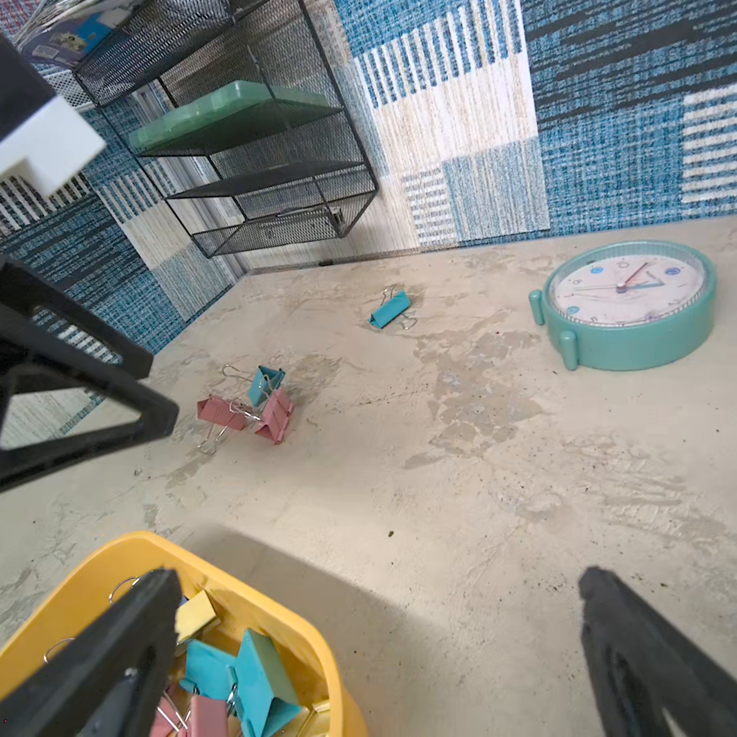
### Give the vector from the gripper fingertips to the round teal clock in centimeters, in the camera frame with x right, y down, z forward.
[19.6, -8.8, 24.6]

### Estimate the teal clip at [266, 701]'s position minus the fingertip point, component-wise along the camera axes x right, y down, z forward, in centimeters.
[-5.8, 11.5, 12.2]

